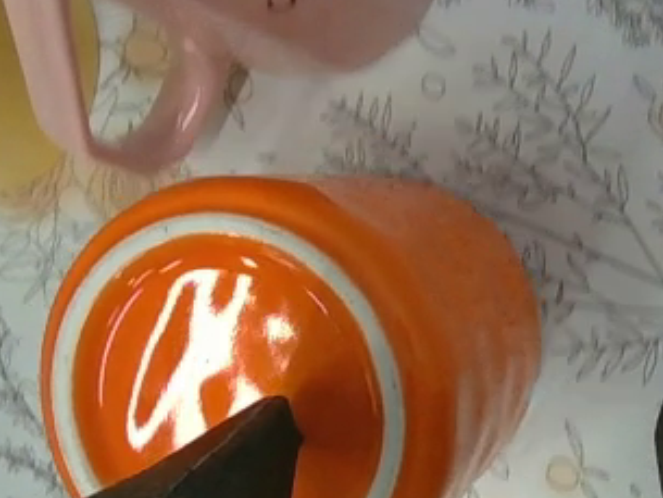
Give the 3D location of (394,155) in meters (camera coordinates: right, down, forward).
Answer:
(0.017, -0.025, 0.230)

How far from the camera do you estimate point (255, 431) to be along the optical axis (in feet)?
0.42

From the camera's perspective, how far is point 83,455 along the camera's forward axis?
0.519 ft

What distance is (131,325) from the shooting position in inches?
6.05

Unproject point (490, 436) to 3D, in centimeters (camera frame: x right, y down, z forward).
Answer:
(3.2, 3.8, 16.9)

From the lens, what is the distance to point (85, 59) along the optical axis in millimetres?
257

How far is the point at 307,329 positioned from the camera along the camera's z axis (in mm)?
141

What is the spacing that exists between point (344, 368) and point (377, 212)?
0.101 ft

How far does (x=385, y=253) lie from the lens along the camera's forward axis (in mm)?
141

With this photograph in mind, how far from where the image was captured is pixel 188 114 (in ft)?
0.76

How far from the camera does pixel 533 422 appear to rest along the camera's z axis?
217mm

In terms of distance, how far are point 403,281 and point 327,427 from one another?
2.7cm

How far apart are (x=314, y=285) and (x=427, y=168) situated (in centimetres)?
9.6

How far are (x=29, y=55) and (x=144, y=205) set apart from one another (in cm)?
5.3

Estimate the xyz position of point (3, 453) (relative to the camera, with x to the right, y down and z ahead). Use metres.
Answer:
(-0.102, 0.065, 0.283)

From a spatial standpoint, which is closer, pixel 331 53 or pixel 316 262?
pixel 316 262

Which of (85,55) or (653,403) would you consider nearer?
(653,403)

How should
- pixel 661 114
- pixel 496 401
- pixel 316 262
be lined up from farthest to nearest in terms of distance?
pixel 661 114 → pixel 496 401 → pixel 316 262

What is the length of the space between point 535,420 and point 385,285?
0.324 feet

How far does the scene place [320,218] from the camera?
0.14 metres

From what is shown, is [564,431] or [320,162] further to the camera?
[320,162]

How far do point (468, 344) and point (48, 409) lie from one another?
0.251ft

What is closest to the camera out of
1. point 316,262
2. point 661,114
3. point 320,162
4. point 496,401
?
point 316,262
